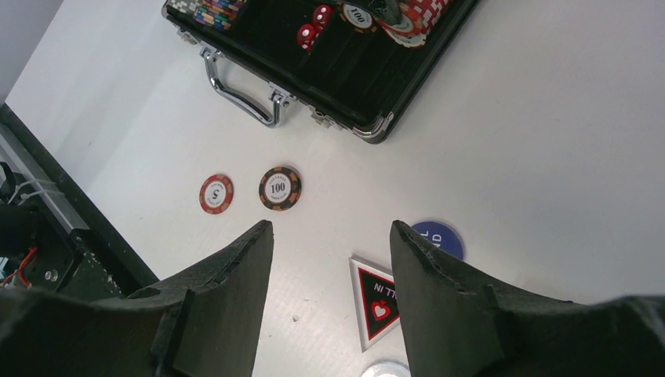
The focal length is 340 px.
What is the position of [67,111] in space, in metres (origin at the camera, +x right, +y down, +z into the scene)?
(-0.372, -0.106, 0.464)

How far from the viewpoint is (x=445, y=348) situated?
0.253ft

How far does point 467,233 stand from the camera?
0.248 metres

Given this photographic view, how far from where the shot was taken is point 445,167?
0.263 m

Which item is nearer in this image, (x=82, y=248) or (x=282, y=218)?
(x=282, y=218)

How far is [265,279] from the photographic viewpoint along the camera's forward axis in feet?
0.431

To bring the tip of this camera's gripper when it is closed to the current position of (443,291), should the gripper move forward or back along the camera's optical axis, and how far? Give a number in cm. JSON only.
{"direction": "back", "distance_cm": 7.0}

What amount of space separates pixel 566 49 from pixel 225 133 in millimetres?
306

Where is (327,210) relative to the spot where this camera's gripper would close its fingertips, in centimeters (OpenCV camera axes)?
(-0.5, 0.2, 14.3)

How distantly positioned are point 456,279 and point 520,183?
0.624 feet

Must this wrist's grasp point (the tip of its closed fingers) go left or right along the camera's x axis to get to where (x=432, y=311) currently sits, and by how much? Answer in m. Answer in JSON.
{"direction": "right", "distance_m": 0.027}

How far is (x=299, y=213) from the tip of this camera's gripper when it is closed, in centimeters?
15.6

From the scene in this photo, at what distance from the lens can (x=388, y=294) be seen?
258 mm

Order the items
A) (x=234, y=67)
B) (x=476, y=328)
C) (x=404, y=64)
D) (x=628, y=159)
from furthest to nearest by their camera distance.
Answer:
(x=234, y=67), (x=404, y=64), (x=628, y=159), (x=476, y=328)

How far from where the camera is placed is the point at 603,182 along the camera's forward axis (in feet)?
0.731

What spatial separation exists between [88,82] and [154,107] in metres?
0.149

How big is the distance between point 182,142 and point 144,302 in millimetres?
344

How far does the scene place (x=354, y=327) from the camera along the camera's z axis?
0.266m

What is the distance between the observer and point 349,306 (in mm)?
270

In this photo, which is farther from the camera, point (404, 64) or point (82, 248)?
point (82, 248)

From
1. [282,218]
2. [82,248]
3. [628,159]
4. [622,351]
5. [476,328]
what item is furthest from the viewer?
[82,248]

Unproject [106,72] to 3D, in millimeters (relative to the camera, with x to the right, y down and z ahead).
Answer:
(-305, -154, 445)

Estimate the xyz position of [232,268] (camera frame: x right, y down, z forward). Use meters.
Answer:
(-0.028, 0.021, 0.091)

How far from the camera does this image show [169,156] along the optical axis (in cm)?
37.3

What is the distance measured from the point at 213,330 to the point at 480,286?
0.200 feet

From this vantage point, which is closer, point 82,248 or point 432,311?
point 432,311

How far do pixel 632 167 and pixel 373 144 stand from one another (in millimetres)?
176
